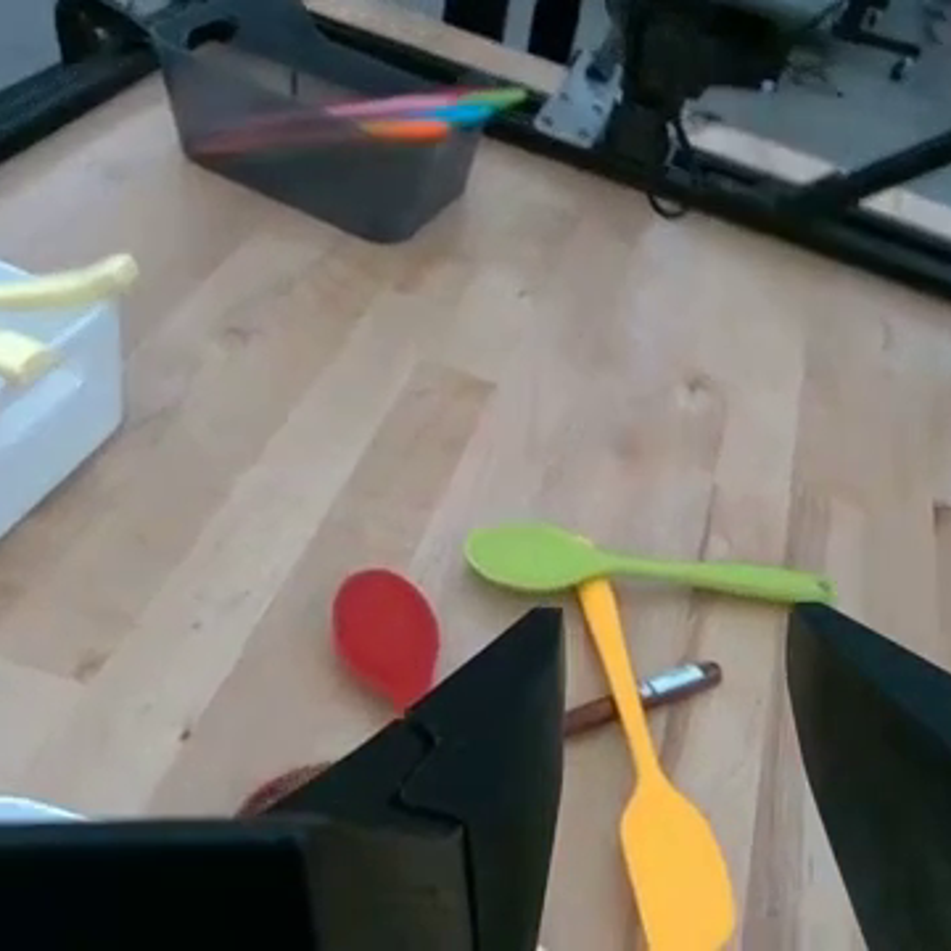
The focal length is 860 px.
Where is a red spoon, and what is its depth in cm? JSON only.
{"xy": [381, 611], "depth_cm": 37.3}
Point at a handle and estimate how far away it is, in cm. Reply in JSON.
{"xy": [70, 289], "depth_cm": 36.0}
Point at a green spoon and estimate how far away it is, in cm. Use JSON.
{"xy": [534, 558], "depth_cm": 40.9}
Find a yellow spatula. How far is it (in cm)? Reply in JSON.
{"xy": [674, 859], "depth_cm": 32.2}
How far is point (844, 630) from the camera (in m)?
0.095
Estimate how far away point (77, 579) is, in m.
0.365
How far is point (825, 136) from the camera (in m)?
2.856
